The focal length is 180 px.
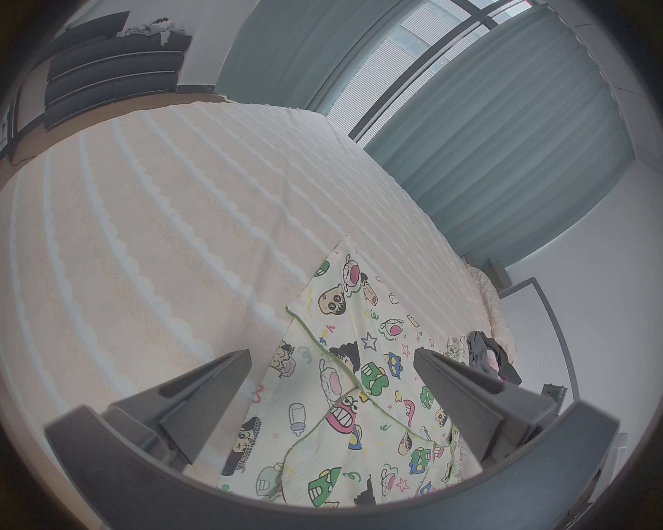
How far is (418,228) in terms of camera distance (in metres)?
0.75

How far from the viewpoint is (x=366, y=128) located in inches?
46.27

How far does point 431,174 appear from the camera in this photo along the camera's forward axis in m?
1.14

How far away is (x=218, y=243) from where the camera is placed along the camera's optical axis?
19.6 centimetres

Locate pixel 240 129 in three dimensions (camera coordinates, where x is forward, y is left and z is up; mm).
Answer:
(350, 225, 338)

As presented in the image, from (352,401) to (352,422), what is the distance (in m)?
0.03

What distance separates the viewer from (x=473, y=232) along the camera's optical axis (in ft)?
4.16

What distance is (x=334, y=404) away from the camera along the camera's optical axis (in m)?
0.18

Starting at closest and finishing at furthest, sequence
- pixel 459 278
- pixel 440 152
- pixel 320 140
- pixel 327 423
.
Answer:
pixel 327 423 → pixel 320 140 → pixel 459 278 → pixel 440 152

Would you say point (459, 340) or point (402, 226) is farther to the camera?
point (402, 226)

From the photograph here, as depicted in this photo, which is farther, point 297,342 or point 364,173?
point 364,173

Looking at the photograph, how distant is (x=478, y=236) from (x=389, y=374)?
162.4 centimetres

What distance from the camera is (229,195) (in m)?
0.24

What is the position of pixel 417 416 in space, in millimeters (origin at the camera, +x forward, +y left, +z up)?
(231, -149, -262)

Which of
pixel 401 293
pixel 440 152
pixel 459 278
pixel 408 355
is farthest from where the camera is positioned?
pixel 440 152

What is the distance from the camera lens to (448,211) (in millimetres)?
1251

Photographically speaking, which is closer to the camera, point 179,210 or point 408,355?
point 179,210

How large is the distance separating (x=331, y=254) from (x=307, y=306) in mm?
105

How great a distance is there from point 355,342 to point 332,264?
12.5 cm

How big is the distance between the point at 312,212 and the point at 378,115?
4.371ft

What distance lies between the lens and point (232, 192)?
24.7 centimetres

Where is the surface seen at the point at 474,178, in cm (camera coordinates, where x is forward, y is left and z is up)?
(102.2, -105.8, 64.0)

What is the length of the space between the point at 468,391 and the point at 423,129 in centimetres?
149.1
